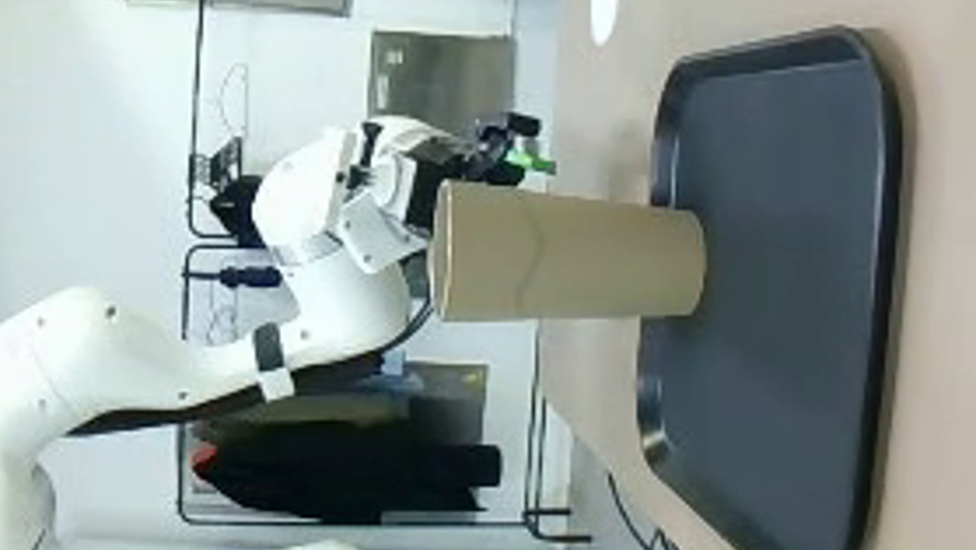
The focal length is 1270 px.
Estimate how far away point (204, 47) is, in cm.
425.7
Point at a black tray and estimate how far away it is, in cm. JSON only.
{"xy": [771, 134], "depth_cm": 65.2}
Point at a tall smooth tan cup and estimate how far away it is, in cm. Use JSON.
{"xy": [515, 257], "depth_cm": 72.4}
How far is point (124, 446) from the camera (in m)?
4.34
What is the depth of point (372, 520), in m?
4.36
